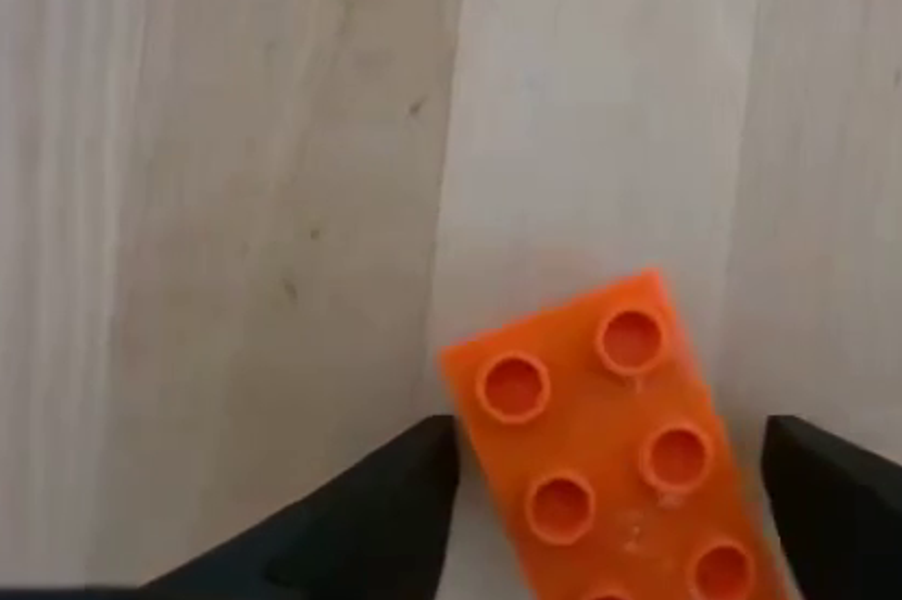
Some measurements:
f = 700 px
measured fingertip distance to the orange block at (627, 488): 0.8 inches
